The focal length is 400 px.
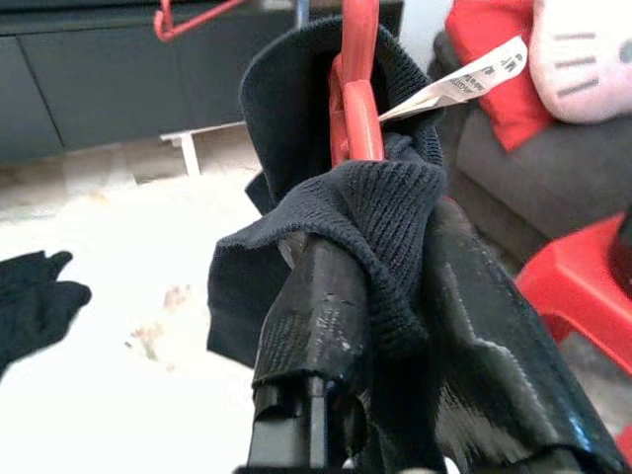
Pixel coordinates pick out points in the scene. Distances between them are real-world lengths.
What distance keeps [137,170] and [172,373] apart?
31.76 inches

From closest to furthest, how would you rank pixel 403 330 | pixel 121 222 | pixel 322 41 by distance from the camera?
pixel 403 330 → pixel 322 41 → pixel 121 222

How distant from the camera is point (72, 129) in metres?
1.058

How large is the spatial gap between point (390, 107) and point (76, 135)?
118.2 cm

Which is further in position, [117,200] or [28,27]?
[117,200]

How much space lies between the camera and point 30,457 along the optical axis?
72.5cm

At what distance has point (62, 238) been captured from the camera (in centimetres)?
111.9

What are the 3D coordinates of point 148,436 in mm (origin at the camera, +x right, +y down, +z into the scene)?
(-310, 380, 757)

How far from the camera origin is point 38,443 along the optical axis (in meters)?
0.742

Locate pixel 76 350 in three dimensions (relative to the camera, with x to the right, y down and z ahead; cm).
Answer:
(-51.3, 25.1, 87.3)

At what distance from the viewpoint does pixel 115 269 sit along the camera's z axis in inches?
41.22

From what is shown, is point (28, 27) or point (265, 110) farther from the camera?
point (28, 27)

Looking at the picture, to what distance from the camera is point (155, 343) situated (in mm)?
893

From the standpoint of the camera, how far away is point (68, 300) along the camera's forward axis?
941mm

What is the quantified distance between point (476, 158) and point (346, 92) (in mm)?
1040

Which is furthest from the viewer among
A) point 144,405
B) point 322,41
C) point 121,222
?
point 121,222

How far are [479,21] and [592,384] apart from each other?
2.685 feet

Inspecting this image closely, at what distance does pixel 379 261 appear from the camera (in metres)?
0.065

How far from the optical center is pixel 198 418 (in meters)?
0.781

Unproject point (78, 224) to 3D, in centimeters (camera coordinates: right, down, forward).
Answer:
(-68.0, -2.7, 116.7)

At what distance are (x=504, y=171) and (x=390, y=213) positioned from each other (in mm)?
1022

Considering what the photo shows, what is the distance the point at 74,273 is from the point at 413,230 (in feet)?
3.773

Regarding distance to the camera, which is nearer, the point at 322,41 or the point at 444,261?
the point at 444,261
